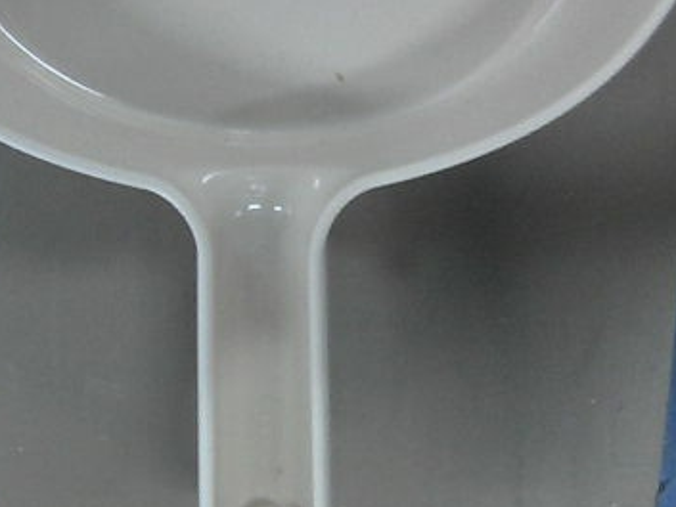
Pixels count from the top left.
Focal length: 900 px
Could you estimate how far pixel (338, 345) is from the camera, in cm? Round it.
28cm
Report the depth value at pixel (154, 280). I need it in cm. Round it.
28cm
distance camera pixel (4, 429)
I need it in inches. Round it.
11in
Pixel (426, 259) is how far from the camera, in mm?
279mm
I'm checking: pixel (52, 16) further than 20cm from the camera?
yes
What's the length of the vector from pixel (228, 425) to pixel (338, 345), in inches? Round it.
3in
